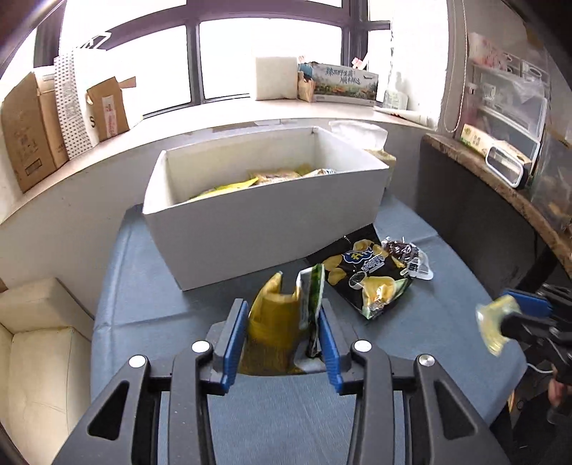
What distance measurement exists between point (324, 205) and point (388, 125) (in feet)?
1.44

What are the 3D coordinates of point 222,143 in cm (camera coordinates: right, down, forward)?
(-10.4, -18.1, 34.1)

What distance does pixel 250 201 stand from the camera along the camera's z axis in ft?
0.68

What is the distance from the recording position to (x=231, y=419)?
0.503 feet

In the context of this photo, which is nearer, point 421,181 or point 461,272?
point 461,272

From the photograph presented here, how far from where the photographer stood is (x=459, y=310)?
224 millimetres

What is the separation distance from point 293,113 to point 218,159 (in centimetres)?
23.2

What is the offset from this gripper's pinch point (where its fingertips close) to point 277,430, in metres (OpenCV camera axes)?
(-0.004, 0.130, 0.017)

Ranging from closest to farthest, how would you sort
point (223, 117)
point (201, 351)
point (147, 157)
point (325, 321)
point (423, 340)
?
point (201, 351) → point (325, 321) → point (423, 340) → point (147, 157) → point (223, 117)

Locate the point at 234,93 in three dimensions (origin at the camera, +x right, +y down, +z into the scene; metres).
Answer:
(-0.212, -0.685, 0.781)

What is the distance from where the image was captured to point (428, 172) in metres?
0.64

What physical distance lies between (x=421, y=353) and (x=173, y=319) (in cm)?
29.1

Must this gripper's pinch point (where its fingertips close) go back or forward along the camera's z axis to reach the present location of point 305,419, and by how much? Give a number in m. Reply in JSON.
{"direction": "forward", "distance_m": 0.024}

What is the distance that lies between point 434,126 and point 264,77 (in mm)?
615

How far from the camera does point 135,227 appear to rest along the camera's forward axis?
35.5 cm

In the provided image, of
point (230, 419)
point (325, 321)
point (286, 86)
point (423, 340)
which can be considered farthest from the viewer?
point (286, 86)

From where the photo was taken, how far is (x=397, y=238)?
0.33m

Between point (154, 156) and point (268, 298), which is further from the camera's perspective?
point (154, 156)

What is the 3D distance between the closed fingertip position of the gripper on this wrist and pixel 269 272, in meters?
0.15

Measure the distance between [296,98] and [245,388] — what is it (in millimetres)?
875

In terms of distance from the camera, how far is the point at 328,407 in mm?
163

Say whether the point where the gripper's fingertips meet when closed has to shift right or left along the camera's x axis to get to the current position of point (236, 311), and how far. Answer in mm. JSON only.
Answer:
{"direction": "left", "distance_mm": 23}

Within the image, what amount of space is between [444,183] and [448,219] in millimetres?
313

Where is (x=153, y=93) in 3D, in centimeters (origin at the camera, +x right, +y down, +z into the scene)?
(-55.1, -65.7, 64.2)

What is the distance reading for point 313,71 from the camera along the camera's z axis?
57.1 cm

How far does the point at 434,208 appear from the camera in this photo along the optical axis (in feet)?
2.63
